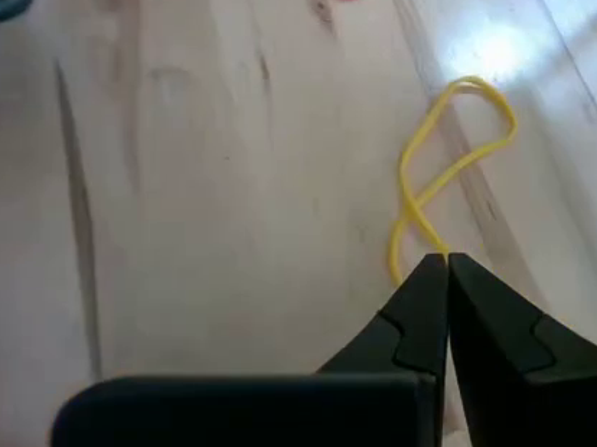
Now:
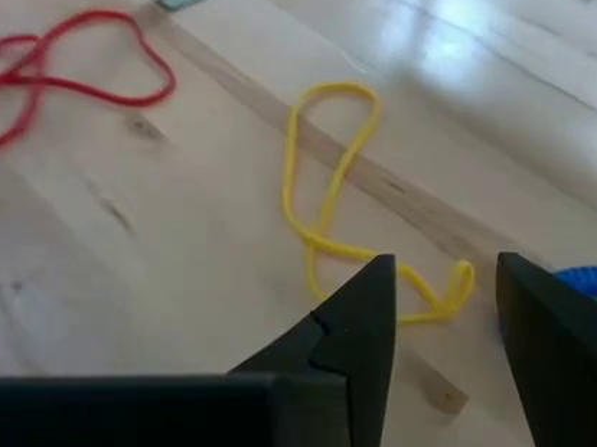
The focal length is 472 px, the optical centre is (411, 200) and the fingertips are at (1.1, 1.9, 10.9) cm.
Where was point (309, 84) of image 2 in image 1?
[469, 72]
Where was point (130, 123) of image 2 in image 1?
out of view
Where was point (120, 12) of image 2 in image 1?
out of view
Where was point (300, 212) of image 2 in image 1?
[410, 180]
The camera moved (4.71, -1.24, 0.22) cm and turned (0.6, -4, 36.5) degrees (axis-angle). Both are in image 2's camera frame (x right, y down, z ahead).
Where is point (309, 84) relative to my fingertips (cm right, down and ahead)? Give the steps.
In image 1: (469, 72)
Lens distortion: small
With the camera's turn undone = (469, 72) rotated by (-0.6, 4, -36.5) degrees = (414, 57)
Shift in x = 414 − 309 = 105 px
Pixels from centre = 414 − 411 = 3 px
Depth = (focal length × move right − pixels from centre × move ahead) ÷ shift = (472 × 4.71 − 3 × 0.22) ÷ 105 = (2223.12 − 0.66) ÷ 105 = 2222.46 ÷ 105 = 21.2 cm
Right of the camera = (x − centre x) × depth ÷ focal length = (309 − 411) × 21.2 ÷ 472 = -4.6 cm
Down from the camera = (y − centre y) × depth ÷ focal length = (84 − 200) × 21.2 ÷ 472 = -5.2 cm
From the fingertips = (right, down, depth) − fingertips = (-4.6, -5.2, 21.2) − (1.1, 1.9, 10.9) = (-5.7, -7.1, 10.3) cm
Would the fingertips close on that exact spot? no
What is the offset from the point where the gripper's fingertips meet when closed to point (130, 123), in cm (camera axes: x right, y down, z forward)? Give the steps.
In image 1: out of view, so can't triangulate
Estimated depth ≈ 18.4 cm
Right of the camera = (x − centre x) × depth ÷ focal length = (130 − 411) × 18.4 ÷ 472 = -11.0 cm
Down from the camera = (y − centre y) × depth ÷ focal length = (123 − 200) × 18.4 ÷ 472 = -3.0 cm
From the fingertips = (right, down, depth) − fingertips = (-11.0, -3.0, 18.4) − (1.1, 1.9, 10.9) = (-12.1, -4.9, 7.5) cm
Would the fingertips close on that exact spot? no
